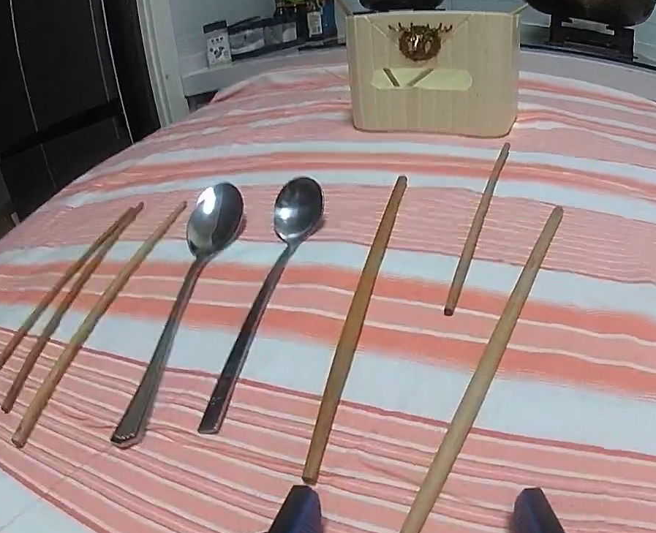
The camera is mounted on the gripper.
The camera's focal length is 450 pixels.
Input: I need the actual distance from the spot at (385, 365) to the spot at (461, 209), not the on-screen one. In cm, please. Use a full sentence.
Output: The spot at (385, 365) and the spot at (461, 209) are 14.2cm apart.
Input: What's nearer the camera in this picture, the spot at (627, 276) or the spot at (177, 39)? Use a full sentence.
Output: The nearer to the camera, of the spot at (627, 276) and the spot at (177, 39), is the spot at (627, 276).
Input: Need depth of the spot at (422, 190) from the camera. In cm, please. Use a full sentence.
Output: The estimated depth of the spot at (422, 190) from the camera is 30.5cm.
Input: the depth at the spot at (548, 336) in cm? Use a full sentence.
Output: The spot at (548, 336) appears at a camera distance of 17.0cm.
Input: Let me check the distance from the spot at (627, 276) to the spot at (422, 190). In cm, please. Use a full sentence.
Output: The distance of the spot at (627, 276) from the spot at (422, 190) is about 15.0cm.
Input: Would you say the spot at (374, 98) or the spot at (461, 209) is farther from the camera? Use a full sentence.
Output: Depth comparison of the spot at (374, 98) and the spot at (461, 209): the farther is the spot at (374, 98).
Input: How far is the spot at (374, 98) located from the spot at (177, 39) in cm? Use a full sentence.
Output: The segment joining the spot at (374, 98) and the spot at (177, 39) has a length of 71.4cm.
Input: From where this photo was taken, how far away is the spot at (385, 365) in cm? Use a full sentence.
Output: The spot at (385, 365) is at a depth of 17.1cm.
